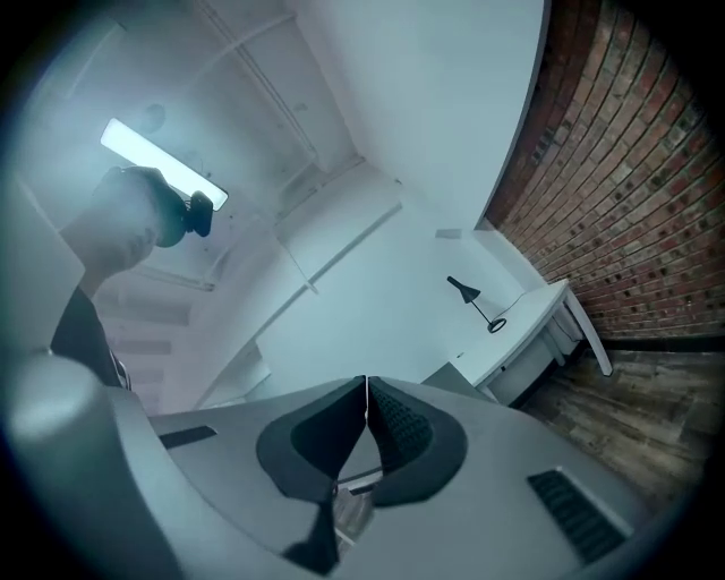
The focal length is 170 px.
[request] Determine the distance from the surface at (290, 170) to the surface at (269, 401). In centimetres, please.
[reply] About 225.8 centimetres.
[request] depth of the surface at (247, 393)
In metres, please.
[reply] About 2.445 metres.
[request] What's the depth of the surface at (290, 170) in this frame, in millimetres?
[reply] About 1582 millimetres.
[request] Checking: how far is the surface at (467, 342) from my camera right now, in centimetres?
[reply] About 116.4 centimetres.
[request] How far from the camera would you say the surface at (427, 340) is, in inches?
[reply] About 49.1 inches.
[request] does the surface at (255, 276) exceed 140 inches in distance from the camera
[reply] Nope.
